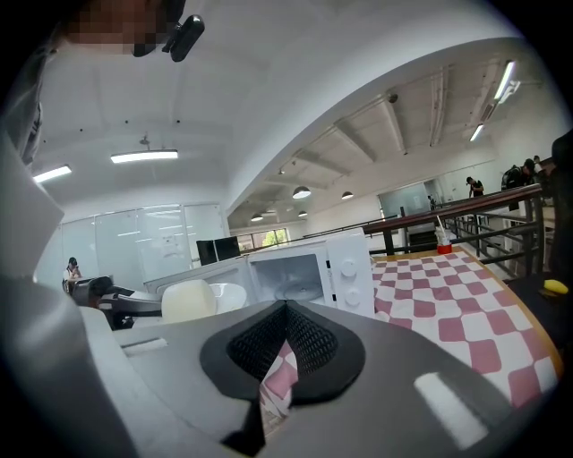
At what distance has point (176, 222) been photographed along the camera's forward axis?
2.594 meters

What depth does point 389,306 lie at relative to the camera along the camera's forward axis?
0.336 meters

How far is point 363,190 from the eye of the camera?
15.058ft

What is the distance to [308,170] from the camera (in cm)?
427.0

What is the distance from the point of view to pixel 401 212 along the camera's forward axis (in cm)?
367.3

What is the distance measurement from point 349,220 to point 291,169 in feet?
9.393

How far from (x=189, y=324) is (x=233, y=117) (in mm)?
3245

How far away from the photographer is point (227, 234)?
10.936ft

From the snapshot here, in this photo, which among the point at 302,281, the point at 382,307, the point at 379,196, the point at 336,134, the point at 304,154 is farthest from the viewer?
the point at 379,196

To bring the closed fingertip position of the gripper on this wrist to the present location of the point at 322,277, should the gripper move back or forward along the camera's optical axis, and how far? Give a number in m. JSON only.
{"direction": "forward", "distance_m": 0.275}

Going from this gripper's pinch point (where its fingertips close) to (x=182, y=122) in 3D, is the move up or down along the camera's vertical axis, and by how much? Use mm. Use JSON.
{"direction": "up", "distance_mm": 2133}

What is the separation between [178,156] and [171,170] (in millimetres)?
361

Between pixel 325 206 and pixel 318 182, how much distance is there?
3.351 ft

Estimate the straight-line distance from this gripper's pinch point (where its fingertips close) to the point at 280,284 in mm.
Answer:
606

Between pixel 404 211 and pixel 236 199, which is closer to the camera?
pixel 236 199

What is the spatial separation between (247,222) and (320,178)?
3.209 m

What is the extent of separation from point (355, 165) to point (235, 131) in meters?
4.249

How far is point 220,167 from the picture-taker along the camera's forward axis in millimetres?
3301

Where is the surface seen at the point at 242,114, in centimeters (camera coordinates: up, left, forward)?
(228.2, 87.4, 209.3)

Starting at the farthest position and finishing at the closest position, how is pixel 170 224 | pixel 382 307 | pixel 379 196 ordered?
pixel 379 196, pixel 170 224, pixel 382 307

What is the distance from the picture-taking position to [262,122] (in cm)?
178.2

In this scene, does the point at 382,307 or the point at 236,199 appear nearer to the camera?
the point at 382,307

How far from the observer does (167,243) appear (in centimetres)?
242.2

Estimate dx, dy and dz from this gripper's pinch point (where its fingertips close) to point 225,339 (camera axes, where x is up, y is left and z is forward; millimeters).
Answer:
(-2, 24, -52)

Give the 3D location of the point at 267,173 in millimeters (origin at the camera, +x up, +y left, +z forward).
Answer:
(919, 319, 2084)

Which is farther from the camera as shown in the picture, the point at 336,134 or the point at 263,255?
the point at 336,134

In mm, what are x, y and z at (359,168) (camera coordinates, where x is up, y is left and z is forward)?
(2393, -2781, 4589)
